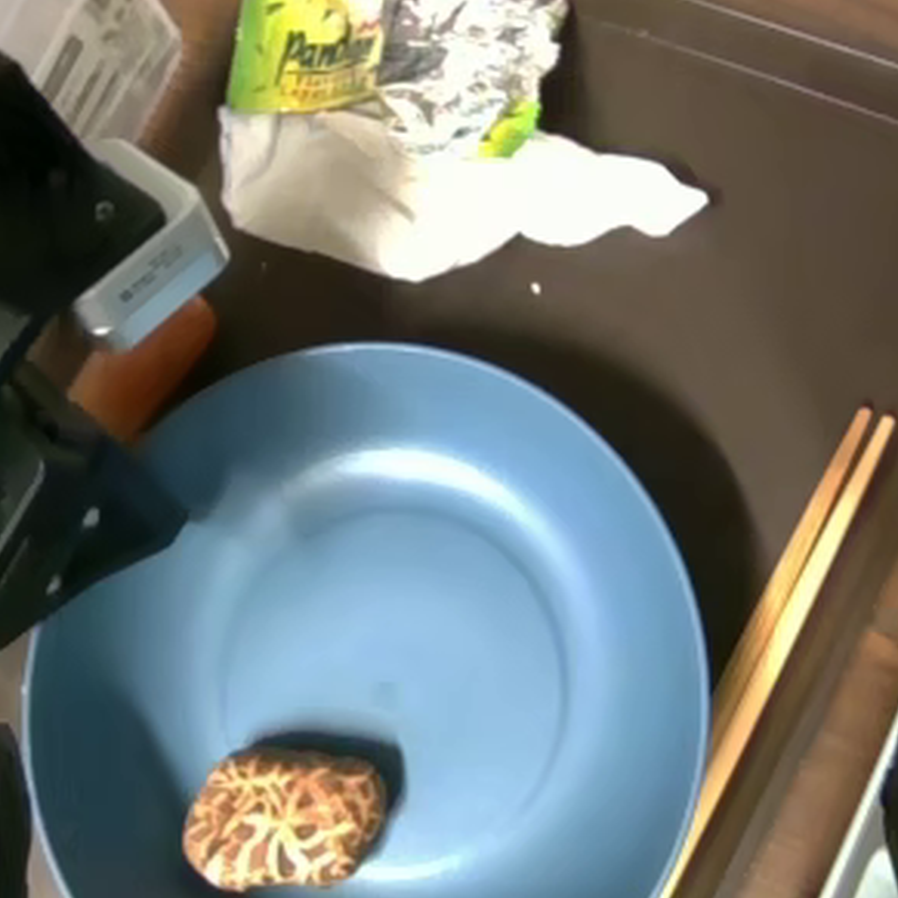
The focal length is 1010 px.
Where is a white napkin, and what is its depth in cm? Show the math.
Location: (331, 195)
Endpoints: (225, 179), (670, 228)
Apparent span = sqrt((670 - 225)^2 + (228 - 179)^2) = 448 px
True span: about 16.8 cm
Depth = focal length * true span / apparent span = 1010 * 16.8 / 448 = 37.9 cm
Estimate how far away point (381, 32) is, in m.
0.37
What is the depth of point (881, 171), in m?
0.34
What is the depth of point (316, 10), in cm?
38.3
